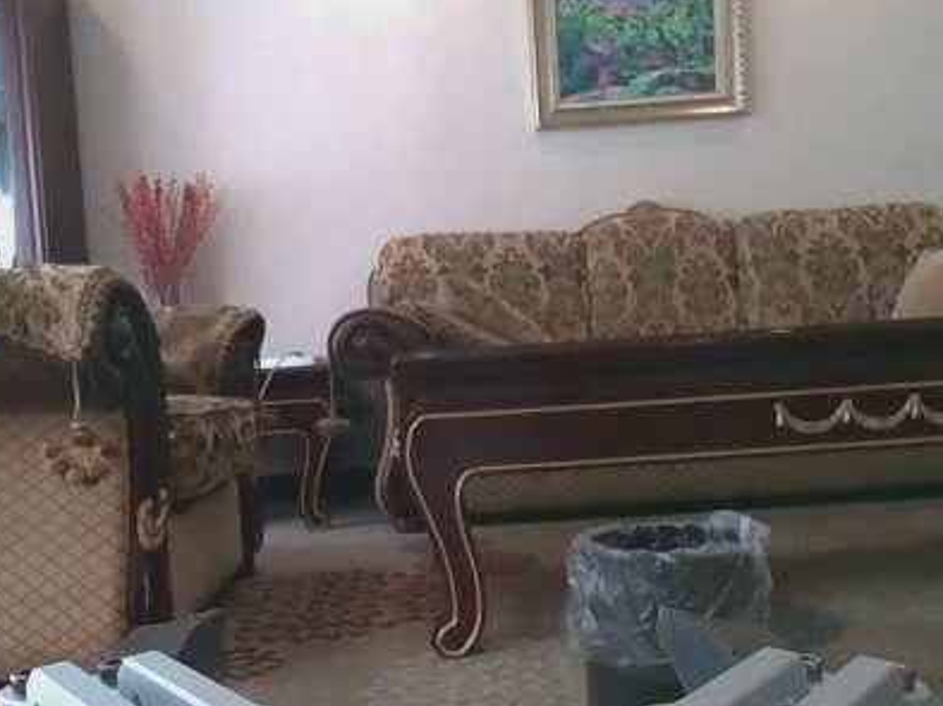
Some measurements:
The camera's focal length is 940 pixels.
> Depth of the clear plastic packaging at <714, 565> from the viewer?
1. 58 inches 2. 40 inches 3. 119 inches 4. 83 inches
2
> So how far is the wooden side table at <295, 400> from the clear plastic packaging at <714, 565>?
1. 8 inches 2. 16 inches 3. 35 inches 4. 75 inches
4
